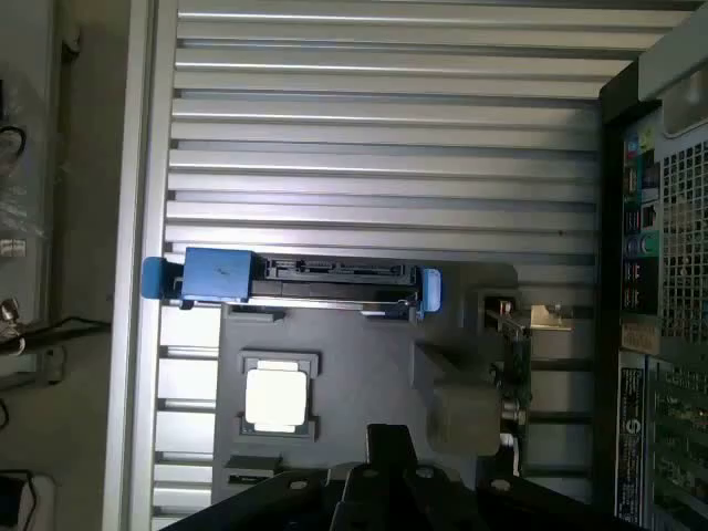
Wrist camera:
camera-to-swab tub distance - Not visible
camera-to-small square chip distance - 30.2 cm
